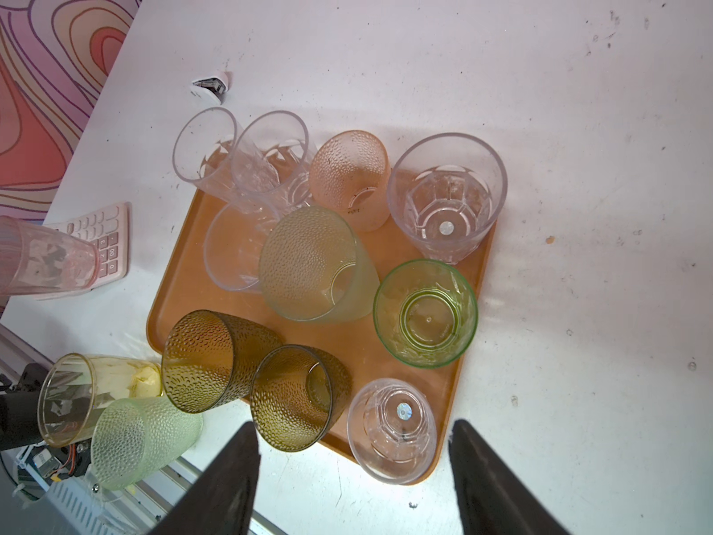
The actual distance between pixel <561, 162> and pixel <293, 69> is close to 35.6 centimeters.
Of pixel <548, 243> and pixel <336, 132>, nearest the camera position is pixel <548, 243>.
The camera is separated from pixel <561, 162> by 28.7 centimeters.
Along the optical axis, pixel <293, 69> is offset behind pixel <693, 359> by 19.2 centimeters.
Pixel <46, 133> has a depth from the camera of 55.6 centimeters.
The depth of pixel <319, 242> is 25.4 centimeters.
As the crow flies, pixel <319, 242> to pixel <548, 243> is 20.7 centimeters.
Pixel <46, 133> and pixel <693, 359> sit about 95.8 centimeters from each other.
